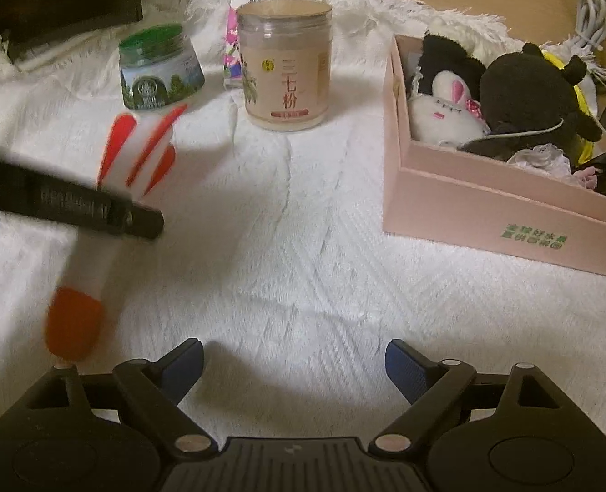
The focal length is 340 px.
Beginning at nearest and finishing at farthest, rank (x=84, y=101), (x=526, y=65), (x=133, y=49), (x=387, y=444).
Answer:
(x=387, y=444)
(x=526, y=65)
(x=133, y=49)
(x=84, y=101)

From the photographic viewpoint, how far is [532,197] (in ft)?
0.551

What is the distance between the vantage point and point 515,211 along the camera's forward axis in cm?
17.8

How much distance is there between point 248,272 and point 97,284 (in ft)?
0.333

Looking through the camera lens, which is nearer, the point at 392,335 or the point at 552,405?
the point at 552,405

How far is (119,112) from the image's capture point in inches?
12.87

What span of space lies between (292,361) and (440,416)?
109mm

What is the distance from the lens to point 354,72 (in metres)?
0.349

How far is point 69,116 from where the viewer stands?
33.4 cm

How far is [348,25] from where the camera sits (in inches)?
12.80

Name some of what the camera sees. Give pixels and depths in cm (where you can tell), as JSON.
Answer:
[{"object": "pink box", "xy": [493, 202], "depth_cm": 17.7}, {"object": "white cloth", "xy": [310, 266], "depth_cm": 20.5}, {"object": "rocket", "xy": [74, 315]}, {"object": "white cable", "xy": [593, 11]}]

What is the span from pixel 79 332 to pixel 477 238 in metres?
0.247

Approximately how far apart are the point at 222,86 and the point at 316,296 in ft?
0.875

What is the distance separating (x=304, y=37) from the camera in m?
0.216

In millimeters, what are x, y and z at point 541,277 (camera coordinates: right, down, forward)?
(166, 19, 194)

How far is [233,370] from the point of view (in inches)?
6.34

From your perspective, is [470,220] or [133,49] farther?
[133,49]

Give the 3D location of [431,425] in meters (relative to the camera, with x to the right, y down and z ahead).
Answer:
(0.028, 0.037, 0.061)
